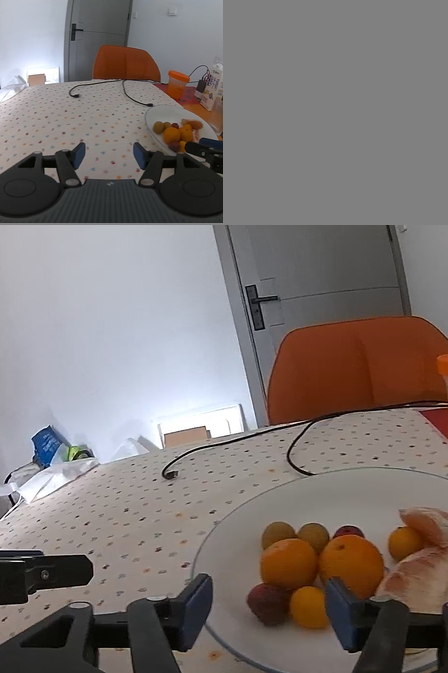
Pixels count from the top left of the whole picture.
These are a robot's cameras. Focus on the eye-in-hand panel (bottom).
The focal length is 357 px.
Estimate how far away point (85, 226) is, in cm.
131.3
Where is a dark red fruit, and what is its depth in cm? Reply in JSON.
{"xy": [268, 602], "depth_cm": 20.2}
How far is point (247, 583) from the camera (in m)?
0.237
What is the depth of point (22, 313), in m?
1.516
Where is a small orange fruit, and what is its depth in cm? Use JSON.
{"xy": [307, 607], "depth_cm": 19.4}
